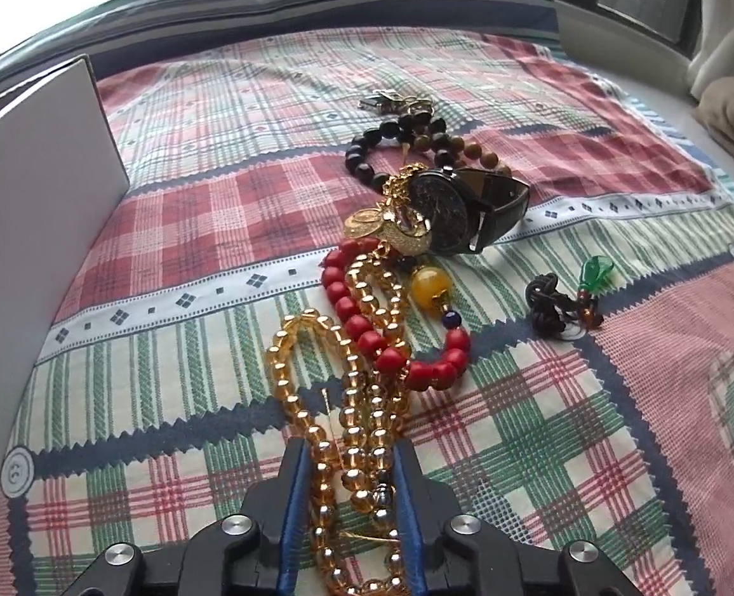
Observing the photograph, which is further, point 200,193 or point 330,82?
point 330,82

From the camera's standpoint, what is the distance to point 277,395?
0.131m

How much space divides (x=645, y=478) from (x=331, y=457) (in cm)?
12.0

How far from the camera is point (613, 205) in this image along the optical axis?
22.3cm

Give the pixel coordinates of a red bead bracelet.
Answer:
[369,343]

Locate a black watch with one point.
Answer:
[471, 211]

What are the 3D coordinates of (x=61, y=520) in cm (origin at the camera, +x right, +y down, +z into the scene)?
(-11.1, 7.6, 9.2)

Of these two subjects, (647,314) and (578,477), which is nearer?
(578,477)

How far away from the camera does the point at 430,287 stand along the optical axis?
6.11 inches

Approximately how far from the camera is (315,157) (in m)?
0.233

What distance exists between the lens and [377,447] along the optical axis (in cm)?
11.8

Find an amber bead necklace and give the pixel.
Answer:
[344, 433]

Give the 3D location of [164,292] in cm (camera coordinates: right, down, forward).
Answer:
(-9.2, -0.5, 16.3)

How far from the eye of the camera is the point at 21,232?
0.407 ft

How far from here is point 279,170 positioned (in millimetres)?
223

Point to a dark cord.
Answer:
(573, 299)

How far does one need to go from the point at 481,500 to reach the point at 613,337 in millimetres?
98

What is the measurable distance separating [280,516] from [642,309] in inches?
7.52

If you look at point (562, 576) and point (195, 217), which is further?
point (195, 217)

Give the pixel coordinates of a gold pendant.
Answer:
(395, 230)

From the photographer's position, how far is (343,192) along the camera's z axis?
0.205m
